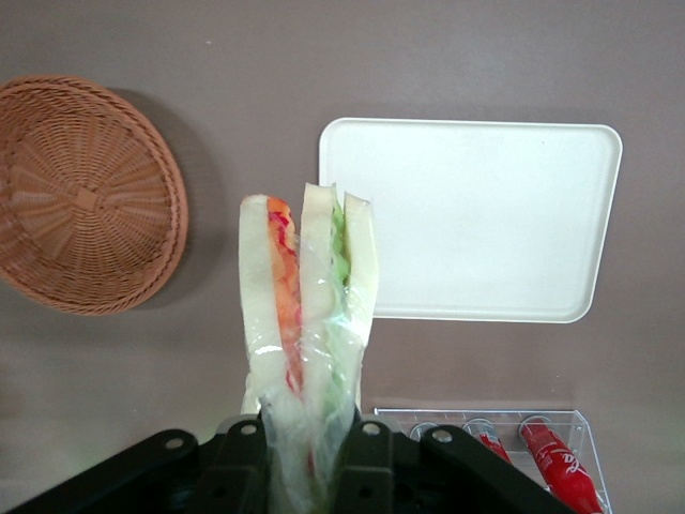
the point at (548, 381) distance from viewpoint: 24 in.
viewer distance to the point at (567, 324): 23 in.
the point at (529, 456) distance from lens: 26 in.
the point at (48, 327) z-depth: 24 in.
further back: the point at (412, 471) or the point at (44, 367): The point at (44, 367).
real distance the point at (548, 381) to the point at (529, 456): 5 in.
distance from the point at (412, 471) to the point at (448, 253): 19 in.
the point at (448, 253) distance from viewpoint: 22 in.
